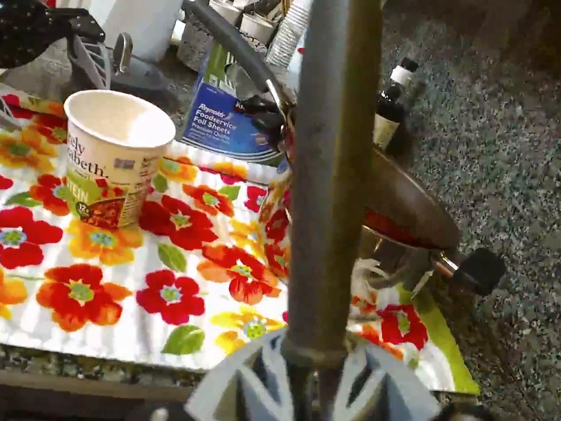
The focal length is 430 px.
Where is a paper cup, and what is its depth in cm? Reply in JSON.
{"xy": [103, 192], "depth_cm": 34.3}
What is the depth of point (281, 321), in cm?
36.7
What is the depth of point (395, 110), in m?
0.67
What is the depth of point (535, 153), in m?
0.51
